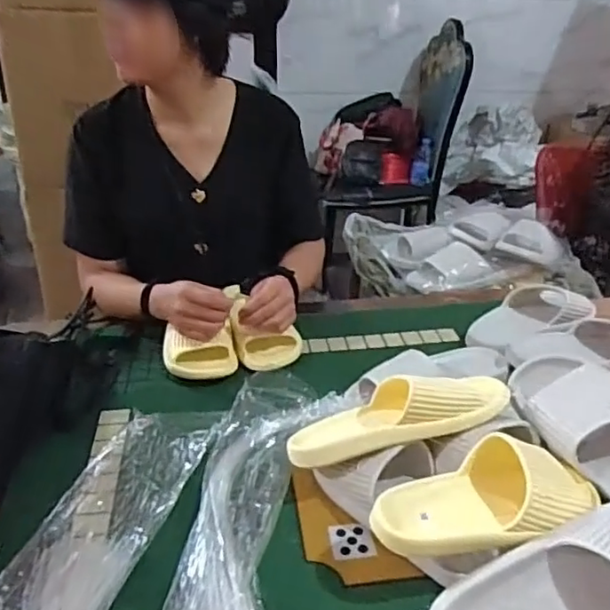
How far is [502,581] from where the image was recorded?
1.744 ft

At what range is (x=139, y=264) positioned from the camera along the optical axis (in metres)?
1.090

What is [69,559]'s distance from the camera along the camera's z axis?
1.914ft

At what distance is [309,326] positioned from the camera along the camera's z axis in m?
0.992

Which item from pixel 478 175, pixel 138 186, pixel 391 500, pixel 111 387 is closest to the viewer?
pixel 391 500

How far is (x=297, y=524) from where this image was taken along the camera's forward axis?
25.87 inches

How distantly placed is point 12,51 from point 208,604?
1763 millimetres

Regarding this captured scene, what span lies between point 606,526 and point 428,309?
0.529 meters

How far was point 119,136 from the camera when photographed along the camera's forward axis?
1.055 m

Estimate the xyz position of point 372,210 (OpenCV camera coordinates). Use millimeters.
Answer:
(277, -387, 2512)

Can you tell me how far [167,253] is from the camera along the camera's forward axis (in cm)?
107.7

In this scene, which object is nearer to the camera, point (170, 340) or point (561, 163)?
point (170, 340)

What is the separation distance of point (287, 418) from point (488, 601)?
31.0cm

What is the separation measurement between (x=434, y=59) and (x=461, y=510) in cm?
236.1

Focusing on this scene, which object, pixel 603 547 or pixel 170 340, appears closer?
pixel 603 547

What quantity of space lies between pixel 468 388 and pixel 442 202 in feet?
7.097

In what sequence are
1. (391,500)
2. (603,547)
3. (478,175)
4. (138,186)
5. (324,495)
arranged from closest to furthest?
(603,547), (391,500), (324,495), (138,186), (478,175)

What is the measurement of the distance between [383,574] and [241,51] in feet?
7.572

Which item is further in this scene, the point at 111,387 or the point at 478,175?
the point at 478,175

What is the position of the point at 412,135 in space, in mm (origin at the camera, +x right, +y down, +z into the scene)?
(449, -709, 2556)

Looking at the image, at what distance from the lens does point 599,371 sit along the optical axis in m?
0.672

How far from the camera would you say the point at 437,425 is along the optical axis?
2.197 feet

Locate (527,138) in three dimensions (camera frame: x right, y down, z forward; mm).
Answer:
(983, -737, 2699)
